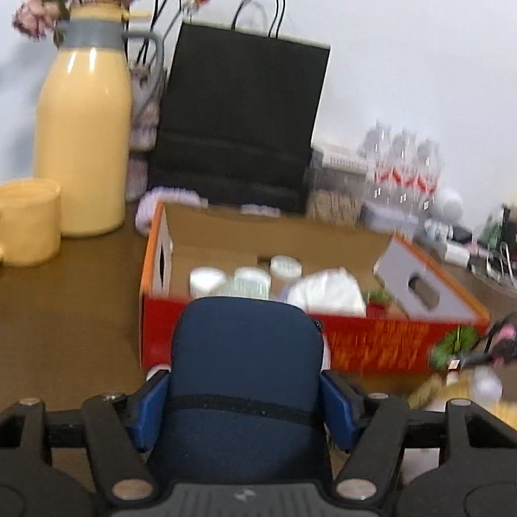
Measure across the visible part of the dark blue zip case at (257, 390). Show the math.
True size ≈ 5.1 cm
Opposite edges: (167, 393), (319, 388)
Size in the image = √((319 - 167)² + (393 - 388)²) = 152 px
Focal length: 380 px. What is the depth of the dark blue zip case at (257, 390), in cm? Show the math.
Depth = focal length × true size / size in the image = 380 × 5.1 / 152 = 12.7 cm
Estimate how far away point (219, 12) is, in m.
0.564
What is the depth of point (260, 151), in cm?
59.8
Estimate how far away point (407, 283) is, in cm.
45.9
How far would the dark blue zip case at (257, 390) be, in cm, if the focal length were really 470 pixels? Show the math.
Depth = focal length × true size / size in the image = 470 × 5.1 / 152 = 15.8 cm
